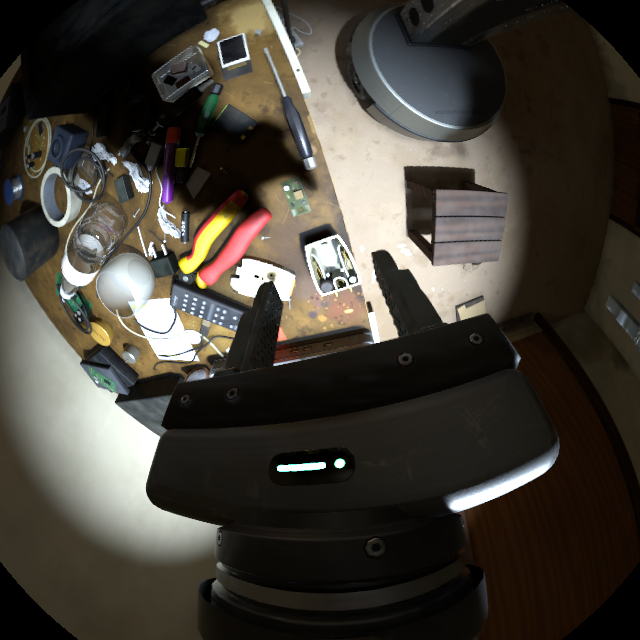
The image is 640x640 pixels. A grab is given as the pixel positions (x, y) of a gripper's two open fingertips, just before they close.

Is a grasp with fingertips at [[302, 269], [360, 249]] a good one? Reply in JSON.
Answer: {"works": true}

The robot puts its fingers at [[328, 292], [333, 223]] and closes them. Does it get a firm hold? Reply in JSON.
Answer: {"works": true}

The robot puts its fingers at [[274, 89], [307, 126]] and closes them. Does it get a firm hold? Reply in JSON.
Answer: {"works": false, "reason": "too_narrow"}

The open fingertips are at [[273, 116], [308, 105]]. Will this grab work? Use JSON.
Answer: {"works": true}

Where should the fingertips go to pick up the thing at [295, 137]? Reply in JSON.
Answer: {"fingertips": [[272, 111], [306, 100]]}

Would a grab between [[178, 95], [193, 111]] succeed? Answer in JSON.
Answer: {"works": true}

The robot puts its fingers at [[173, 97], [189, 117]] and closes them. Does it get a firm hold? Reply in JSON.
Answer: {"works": true}

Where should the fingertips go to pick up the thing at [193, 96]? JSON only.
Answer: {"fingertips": [[174, 96], [188, 118]]}

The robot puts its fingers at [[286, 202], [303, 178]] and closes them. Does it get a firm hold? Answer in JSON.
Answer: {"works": true}

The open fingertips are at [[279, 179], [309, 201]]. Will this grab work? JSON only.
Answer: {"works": true}

